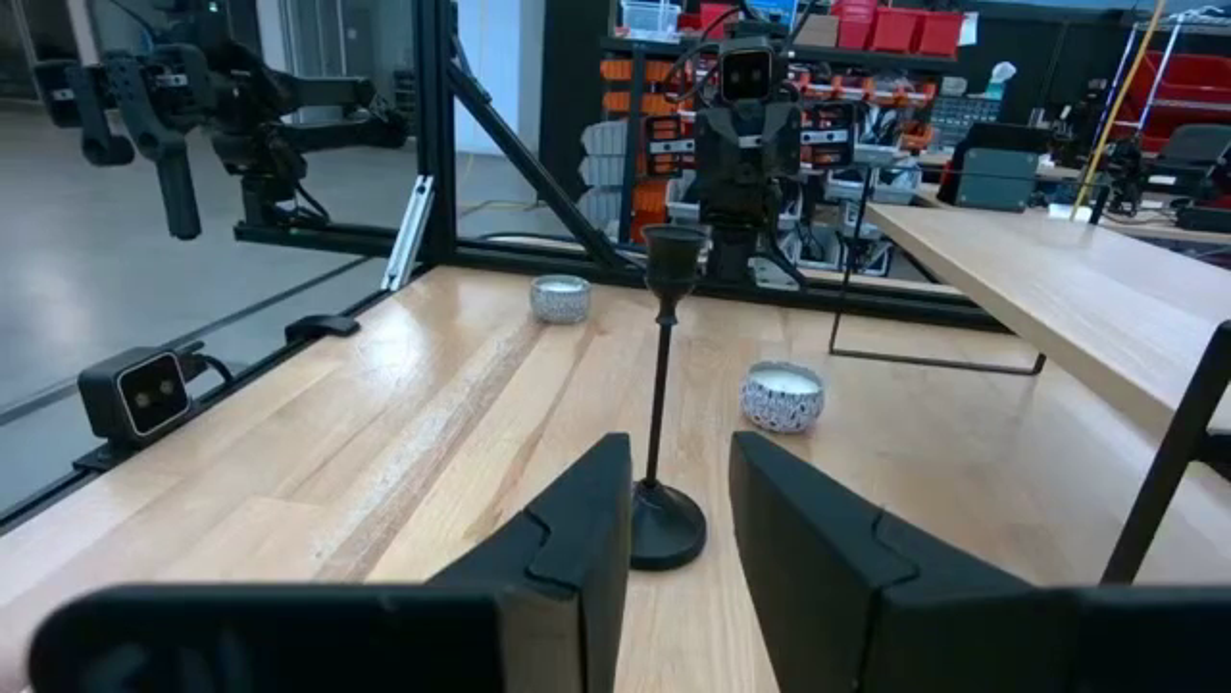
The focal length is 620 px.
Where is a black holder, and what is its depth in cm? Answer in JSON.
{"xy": [668, 518], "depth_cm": 34.5}
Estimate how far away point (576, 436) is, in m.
0.436
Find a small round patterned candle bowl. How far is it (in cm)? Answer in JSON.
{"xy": [783, 387], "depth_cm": 45.1}
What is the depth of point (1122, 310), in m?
0.299
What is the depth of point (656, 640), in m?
0.280
